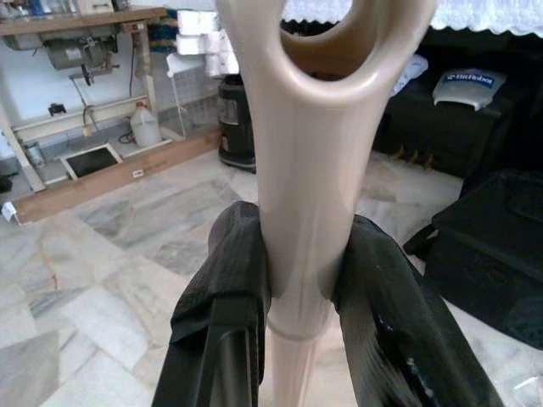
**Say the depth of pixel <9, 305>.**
104.2 cm

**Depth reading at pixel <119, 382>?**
82.8 cm

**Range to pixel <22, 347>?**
92.3 cm

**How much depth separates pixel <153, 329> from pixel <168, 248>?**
26.9 cm

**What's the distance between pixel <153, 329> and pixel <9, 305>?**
49.7 cm

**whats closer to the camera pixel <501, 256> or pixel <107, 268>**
pixel <501, 256>

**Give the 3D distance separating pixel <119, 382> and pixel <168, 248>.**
47.1 cm

